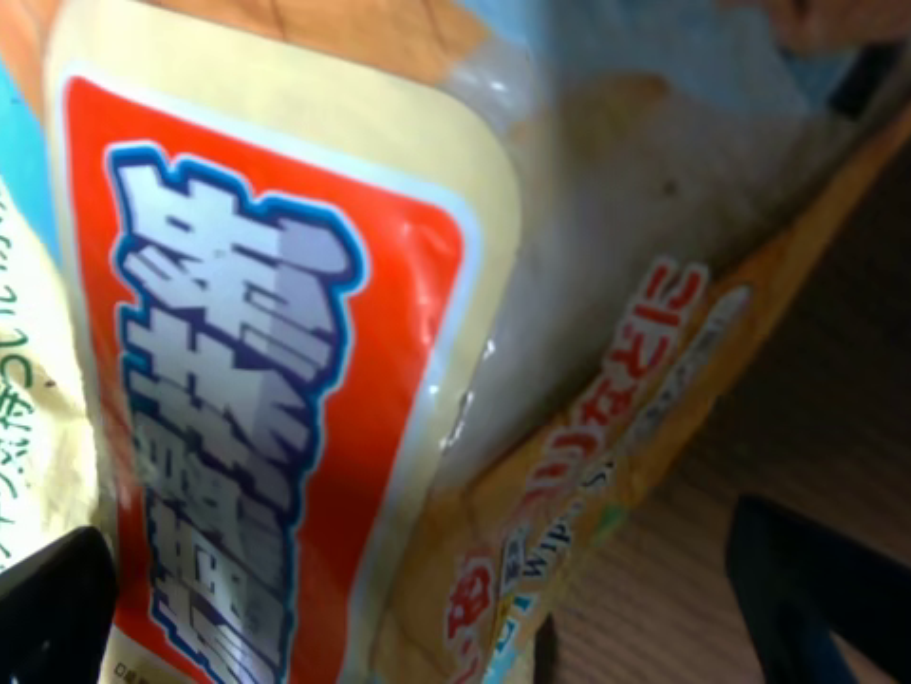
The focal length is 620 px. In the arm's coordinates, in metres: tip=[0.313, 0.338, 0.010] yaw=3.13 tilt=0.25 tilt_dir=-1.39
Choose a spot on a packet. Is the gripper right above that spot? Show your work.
Packet: at (314, 240)
Where the gripper would land: (403, 510)
Error right in the image ≈ -0.006 m
Error up in the image ≈ 0.051 m
Image right, in the arm's axes = (cos(yaw), sin(yaw)) = (cos(3.13), sin(3.13)) = (-1.000, 0.012)
Image up, in the arm's axes = (-sin(yaw), cos(yaw)) = (-0.012, -1.000)
Move = error right · image right + error up · image up = -0.006 · (-1.000, 0.012) + 0.051 · (-0.012, -1.000) = (0.005, -0.051) m
New position = tip + move = (0.313, 0.338) + (0.005, -0.051) = (0.318, 0.287) m
Length of the move = √(0.005² + (-0.051)²) = 0.051 m
Lined up (within 0.02 m)? 0.051 ≥ 0.02, so no
